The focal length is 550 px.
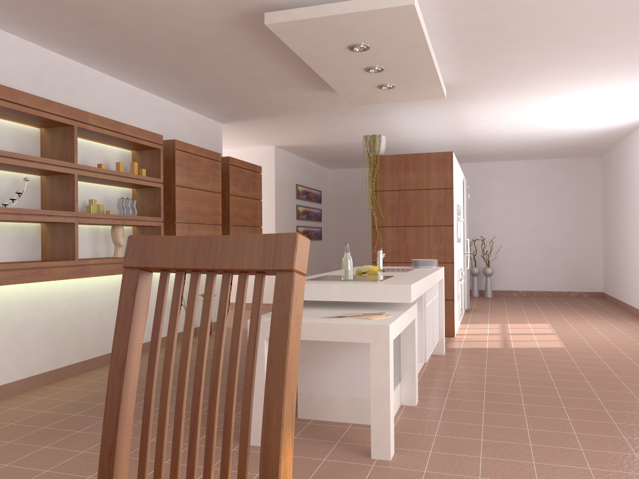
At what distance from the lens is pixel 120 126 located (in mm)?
4353

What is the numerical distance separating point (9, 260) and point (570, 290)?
9.08 m

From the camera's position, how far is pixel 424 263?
492 centimetres

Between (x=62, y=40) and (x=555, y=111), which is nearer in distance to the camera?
(x=62, y=40)

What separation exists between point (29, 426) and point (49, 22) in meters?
2.54

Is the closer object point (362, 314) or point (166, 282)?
point (166, 282)

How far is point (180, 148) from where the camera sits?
5.18 m

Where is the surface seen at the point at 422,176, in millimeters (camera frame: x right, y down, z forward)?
(1122, -692, 6046)

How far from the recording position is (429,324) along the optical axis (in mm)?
4263

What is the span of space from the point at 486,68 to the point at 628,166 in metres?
4.37

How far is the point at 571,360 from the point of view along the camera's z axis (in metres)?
4.77

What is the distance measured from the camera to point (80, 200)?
4352 mm

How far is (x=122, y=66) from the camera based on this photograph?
455 centimetres

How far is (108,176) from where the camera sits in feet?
13.8

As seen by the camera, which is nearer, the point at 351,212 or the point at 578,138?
the point at 578,138

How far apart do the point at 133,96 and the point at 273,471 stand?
16.3ft

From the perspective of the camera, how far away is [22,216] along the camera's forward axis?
11.3 feet

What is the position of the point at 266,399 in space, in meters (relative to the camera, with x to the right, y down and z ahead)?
(-0.07, 0.22, 0.75)

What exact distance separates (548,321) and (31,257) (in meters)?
5.90

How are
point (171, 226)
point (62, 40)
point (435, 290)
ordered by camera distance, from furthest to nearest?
point (171, 226) → point (435, 290) → point (62, 40)

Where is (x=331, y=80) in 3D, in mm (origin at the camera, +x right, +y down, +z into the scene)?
(100, -1299, 4527)

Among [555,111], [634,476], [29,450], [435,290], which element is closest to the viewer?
[634,476]

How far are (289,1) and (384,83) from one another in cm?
148
